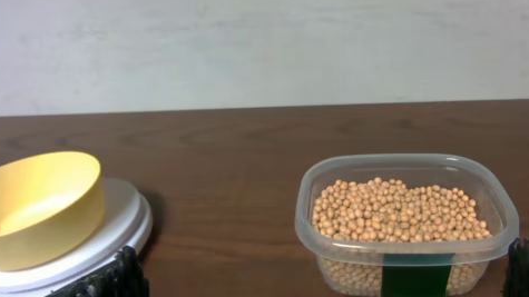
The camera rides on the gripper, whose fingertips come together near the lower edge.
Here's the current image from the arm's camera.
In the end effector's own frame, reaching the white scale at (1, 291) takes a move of 24 cm to the left, 14 cm down and 13 cm forward.
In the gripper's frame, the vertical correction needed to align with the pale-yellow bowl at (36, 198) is 10 cm down.
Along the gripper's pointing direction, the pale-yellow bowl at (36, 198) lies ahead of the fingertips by 22 cm.
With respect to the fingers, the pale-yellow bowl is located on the left.
